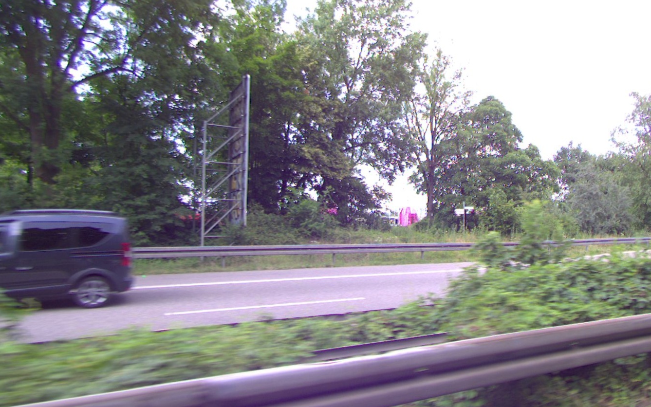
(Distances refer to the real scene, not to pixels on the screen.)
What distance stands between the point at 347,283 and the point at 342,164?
12826 mm

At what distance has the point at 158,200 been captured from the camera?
19660 mm

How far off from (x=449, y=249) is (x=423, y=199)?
2623 centimetres

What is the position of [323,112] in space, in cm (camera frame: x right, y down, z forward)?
(-5, -458, 2533)

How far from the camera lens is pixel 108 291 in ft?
32.2

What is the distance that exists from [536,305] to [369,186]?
26144 mm

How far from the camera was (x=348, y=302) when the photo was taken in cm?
974

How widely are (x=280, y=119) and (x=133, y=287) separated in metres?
18.6

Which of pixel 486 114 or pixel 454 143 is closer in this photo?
pixel 454 143

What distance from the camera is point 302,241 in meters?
20.1

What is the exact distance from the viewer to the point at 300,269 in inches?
599

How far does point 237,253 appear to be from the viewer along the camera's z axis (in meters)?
17.7

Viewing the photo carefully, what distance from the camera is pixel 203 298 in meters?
10.4

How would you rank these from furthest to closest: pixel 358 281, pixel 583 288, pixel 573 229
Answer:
pixel 573 229
pixel 358 281
pixel 583 288

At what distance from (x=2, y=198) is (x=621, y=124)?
38.9 metres

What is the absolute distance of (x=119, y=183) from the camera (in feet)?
58.4

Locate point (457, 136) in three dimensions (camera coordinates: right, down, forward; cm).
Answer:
(1243, -609, 4395)

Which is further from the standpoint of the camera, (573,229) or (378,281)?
(573,229)

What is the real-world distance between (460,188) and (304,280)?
124 feet

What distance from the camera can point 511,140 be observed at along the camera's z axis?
148 feet

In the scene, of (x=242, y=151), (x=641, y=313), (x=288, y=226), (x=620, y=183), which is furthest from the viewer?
(x=620, y=183)

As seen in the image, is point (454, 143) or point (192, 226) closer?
point (192, 226)

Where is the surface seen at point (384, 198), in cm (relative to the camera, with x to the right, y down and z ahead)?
(383, -32, 3050)
